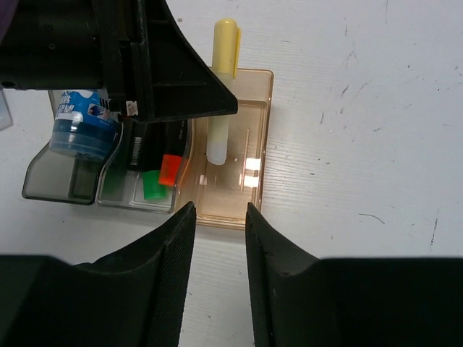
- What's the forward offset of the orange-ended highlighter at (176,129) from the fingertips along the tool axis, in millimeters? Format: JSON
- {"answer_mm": 160}
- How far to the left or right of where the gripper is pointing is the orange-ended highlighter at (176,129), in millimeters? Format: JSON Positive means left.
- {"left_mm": 57}
